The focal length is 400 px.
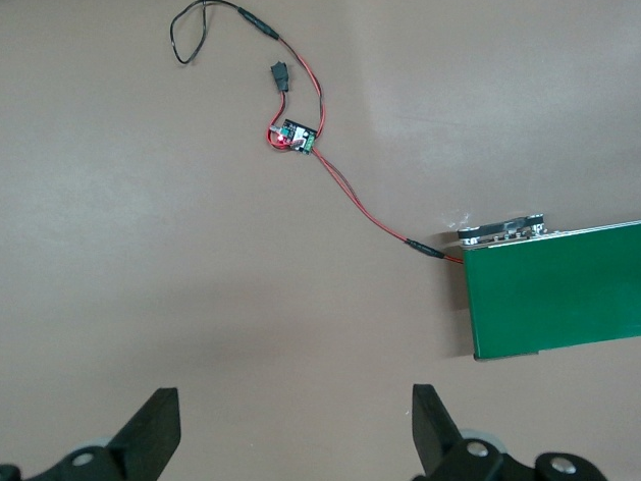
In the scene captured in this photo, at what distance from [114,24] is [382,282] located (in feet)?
1.74

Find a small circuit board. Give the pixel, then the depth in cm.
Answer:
[291,137], 55.5 cm

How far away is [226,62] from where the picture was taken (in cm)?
55.8

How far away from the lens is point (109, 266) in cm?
59.8

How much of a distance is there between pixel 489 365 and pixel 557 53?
0.45m

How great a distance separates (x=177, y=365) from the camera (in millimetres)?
611

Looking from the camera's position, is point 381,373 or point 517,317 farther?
point 381,373

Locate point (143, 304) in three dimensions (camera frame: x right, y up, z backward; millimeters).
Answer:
(-272, -98, -603)

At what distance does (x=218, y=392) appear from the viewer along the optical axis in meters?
0.61

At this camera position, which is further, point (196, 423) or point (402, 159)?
point (196, 423)

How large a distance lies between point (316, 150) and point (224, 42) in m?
0.20

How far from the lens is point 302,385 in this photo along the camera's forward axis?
1.986ft

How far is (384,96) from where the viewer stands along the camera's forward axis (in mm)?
553

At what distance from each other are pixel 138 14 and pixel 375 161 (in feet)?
1.28

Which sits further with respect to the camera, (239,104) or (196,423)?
(196,423)

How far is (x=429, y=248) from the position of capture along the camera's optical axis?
57.1 centimetres

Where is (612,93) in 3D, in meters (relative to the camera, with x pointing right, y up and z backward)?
(0.402, 0.203, -0.539)

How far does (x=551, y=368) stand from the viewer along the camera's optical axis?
58.5 centimetres
